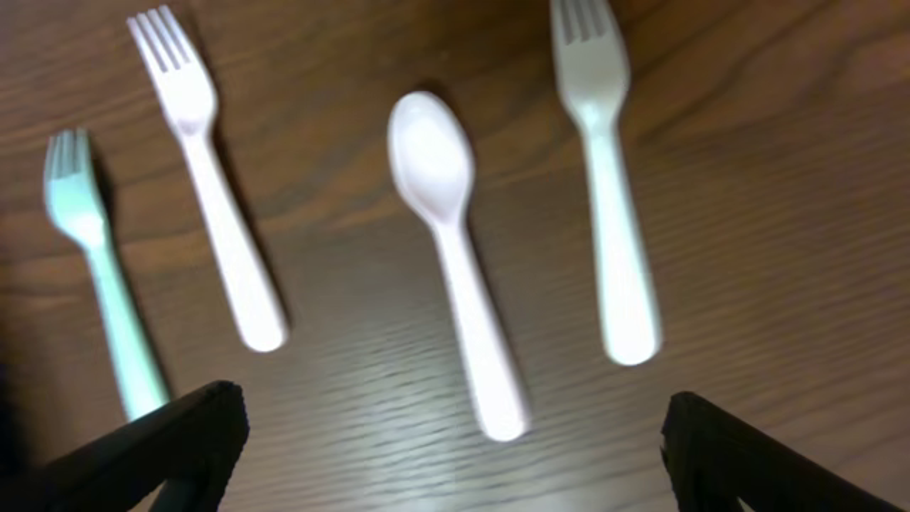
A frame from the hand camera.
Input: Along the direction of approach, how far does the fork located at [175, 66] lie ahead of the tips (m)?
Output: 0.155 m
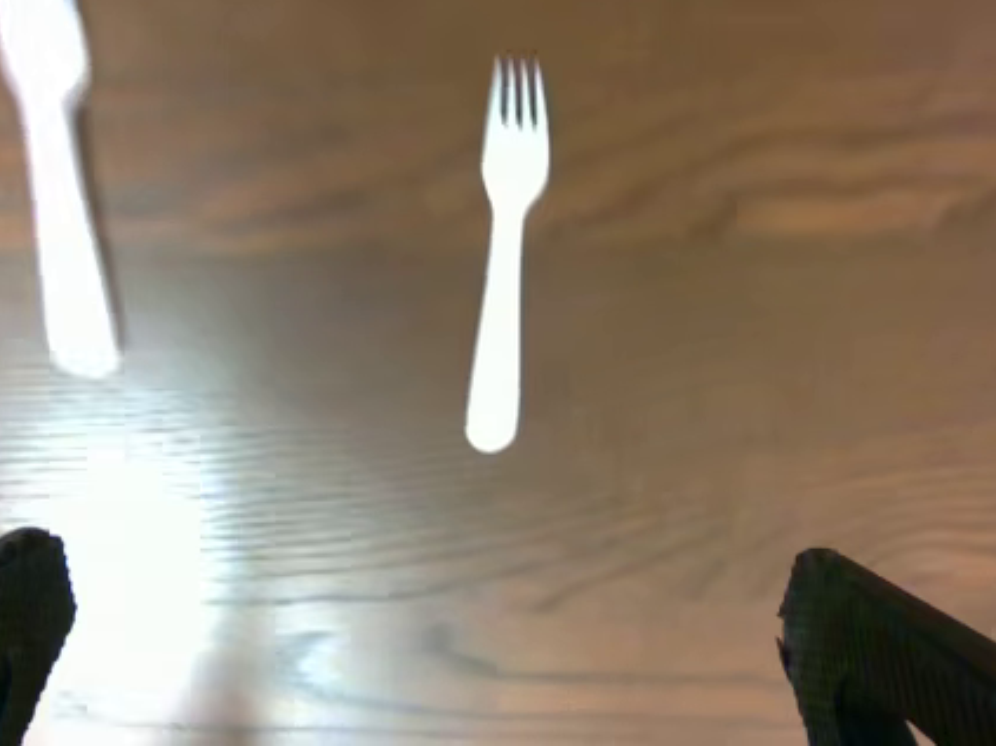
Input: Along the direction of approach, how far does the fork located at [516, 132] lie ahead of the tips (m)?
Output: 0.230 m
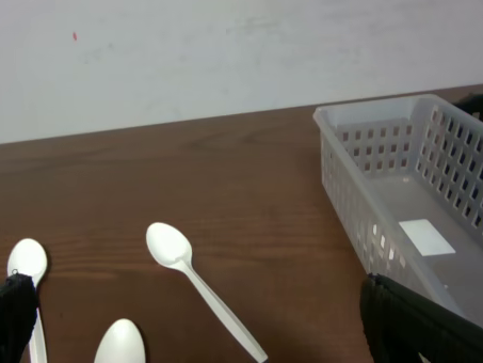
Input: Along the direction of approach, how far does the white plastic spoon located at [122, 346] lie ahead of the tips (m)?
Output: 0.101 m
